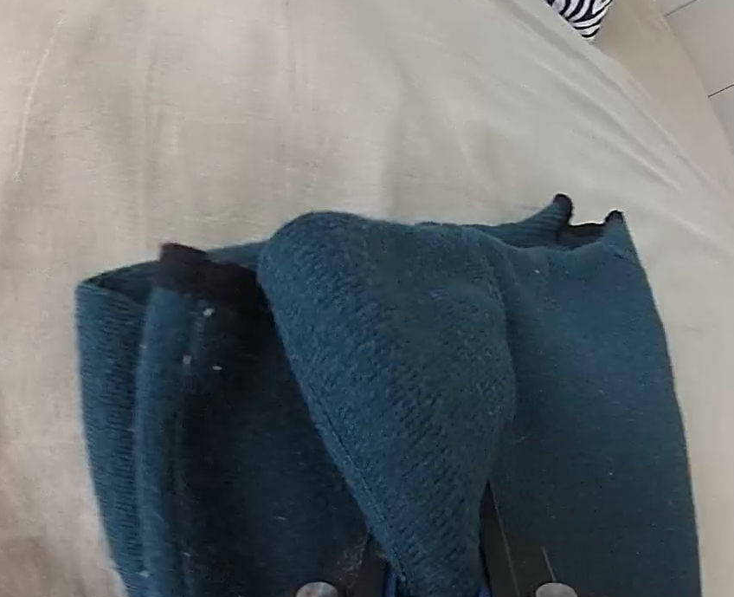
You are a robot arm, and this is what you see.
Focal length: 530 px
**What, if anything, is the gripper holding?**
The gripper is holding a bunched-up fold of knitted fabric.

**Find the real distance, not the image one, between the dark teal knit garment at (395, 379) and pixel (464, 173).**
about 18.0 centimeters

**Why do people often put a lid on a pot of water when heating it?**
A lid keeps the heat in, so the water boils sooner.

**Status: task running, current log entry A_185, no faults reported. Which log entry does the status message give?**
The current log entry is A_185.

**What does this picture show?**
A piece of dark teal knitted fabric lies folded on a pale beige cloth surface, with part of it pinched up by a gripper.

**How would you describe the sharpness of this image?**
Slightly soft and grainy

